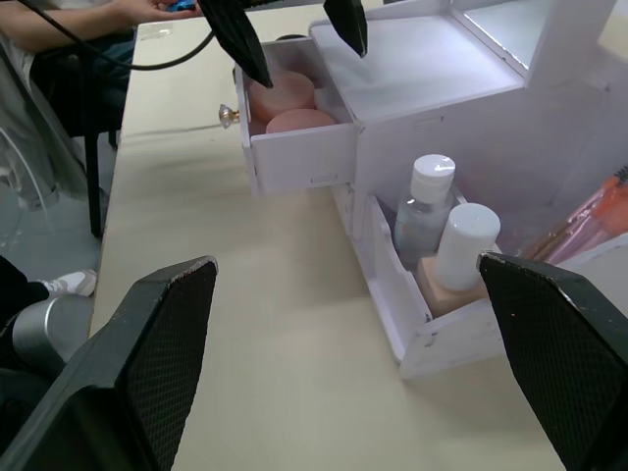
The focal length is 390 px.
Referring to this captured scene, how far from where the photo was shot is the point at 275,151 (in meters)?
0.254

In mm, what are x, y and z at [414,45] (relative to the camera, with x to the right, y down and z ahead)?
(83, -158, 327)

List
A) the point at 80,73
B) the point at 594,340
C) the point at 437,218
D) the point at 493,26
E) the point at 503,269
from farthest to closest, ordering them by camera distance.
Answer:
1. the point at 80,73
2. the point at 493,26
3. the point at 437,218
4. the point at 503,269
5. the point at 594,340

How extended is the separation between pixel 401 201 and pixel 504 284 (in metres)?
0.172

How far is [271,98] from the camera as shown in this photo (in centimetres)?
32.2

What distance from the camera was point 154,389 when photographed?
63 millimetres

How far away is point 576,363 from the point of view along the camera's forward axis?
6.7 cm

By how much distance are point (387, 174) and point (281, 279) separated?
4.67 inches

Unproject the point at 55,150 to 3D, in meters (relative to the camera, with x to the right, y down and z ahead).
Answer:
(-0.704, -0.218, 1.028)

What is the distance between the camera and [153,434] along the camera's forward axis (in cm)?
6.3

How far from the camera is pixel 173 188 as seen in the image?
39.7cm

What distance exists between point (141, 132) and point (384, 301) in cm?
36.0

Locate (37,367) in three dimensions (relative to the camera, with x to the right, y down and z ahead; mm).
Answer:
(-285, 139, 390)

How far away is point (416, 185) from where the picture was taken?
0.803 ft

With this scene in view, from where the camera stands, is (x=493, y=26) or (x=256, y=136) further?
(x=493, y=26)

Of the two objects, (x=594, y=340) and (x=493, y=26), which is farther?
(x=493, y=26)

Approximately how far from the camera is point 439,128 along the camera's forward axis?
10.69 inches

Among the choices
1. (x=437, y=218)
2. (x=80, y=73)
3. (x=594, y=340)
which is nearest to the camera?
(x=594, y=340)

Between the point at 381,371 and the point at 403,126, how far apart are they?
168 mm

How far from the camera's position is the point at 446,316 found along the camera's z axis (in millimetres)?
205

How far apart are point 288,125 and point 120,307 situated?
25.5 centimetres

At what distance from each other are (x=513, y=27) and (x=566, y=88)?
0.298 feet

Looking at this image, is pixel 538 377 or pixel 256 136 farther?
pixel 256 136
